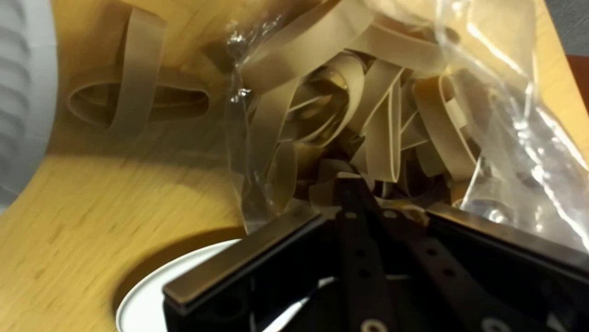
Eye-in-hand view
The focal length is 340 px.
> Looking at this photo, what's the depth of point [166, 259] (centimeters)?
Around 23.3 centimeters
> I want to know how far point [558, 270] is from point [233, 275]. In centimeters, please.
Around 9.3 centimeters
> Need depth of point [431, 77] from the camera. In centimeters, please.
Around 15.2 centimeters
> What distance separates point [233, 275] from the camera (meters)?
Around 0.091 meters
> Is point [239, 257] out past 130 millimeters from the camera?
Nope
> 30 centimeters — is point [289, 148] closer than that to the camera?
Yep
